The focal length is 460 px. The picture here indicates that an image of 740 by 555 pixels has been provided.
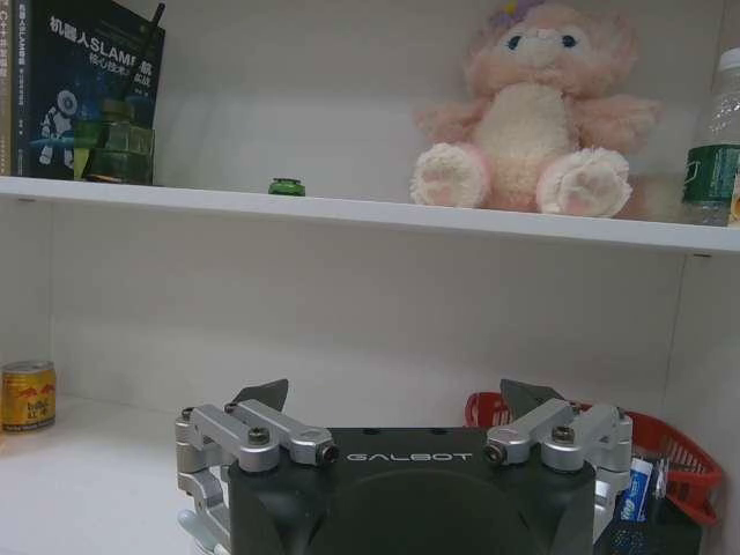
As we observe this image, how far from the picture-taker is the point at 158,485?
1.754 feet

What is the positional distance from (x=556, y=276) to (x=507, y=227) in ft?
0.849

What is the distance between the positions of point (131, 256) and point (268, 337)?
0.265 metres

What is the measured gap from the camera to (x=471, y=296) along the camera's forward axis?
2.061 ft

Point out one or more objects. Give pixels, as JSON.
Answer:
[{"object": "tiny green toy car", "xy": [286, 187]}]

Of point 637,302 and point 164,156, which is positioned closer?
point 637,302

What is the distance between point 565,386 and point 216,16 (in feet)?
2.391

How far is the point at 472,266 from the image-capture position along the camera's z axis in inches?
24.61

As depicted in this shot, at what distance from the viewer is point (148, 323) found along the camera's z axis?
732 millimetres

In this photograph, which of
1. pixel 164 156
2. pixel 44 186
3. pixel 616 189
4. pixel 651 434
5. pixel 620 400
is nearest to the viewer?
pixel 616 189

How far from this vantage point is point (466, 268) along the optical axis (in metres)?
0.627

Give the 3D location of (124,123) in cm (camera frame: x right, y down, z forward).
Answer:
(-31.3, -20.4, 57.5)

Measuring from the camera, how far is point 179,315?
720mm

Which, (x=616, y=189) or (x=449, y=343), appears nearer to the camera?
(x=616, y=189)

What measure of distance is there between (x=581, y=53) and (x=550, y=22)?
1.83 inches

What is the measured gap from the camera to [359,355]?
66.6 cm

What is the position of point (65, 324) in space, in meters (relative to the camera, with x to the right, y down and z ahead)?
(-0.516, 0.069, 0.764)

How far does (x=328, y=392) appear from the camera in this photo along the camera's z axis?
2.229ft
